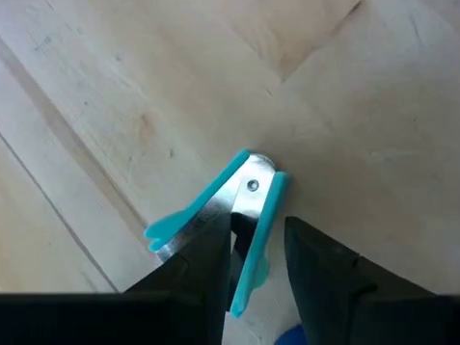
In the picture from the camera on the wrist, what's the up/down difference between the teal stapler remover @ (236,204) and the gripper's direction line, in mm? up 9
